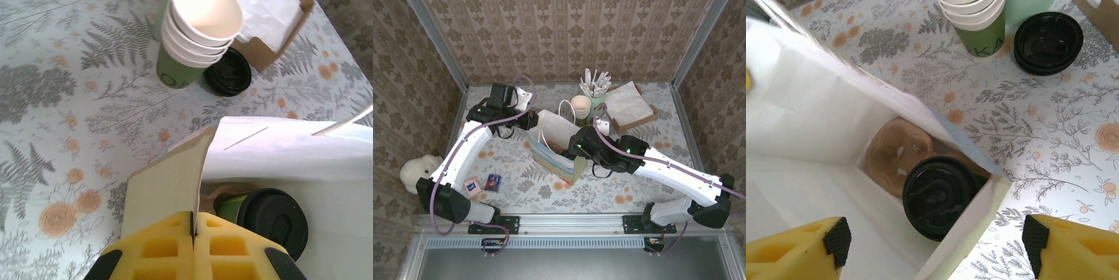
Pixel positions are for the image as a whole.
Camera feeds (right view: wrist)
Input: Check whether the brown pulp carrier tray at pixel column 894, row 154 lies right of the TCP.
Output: no
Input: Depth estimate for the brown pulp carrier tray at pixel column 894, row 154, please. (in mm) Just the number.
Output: 359
